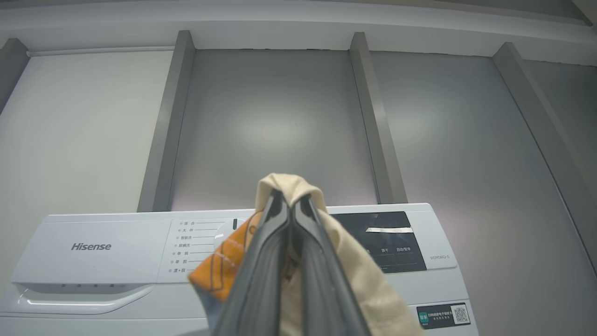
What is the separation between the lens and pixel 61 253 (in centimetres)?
26.7

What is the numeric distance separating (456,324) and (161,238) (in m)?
0.374

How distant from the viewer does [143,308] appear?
0.245 meters

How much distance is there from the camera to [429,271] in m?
0.281

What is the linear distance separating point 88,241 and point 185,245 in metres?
0.124

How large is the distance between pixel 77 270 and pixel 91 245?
0.030 metres

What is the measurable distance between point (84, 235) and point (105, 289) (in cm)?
8.0

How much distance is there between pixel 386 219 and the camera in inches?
12.58

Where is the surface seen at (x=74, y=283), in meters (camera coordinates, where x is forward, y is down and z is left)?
(0.251, 0.142, 0.259)

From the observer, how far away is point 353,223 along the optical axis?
314mm

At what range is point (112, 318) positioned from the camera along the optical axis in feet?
0.782

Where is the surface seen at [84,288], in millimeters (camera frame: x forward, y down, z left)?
(251, 147, 247)

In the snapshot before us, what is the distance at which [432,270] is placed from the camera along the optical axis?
282 mm

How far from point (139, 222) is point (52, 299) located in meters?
0.119

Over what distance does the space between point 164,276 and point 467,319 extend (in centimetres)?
36.3

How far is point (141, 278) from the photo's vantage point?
261 mm

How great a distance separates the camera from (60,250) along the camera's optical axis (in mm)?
269

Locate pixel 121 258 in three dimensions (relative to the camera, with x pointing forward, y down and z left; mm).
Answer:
(271, 118, 214)
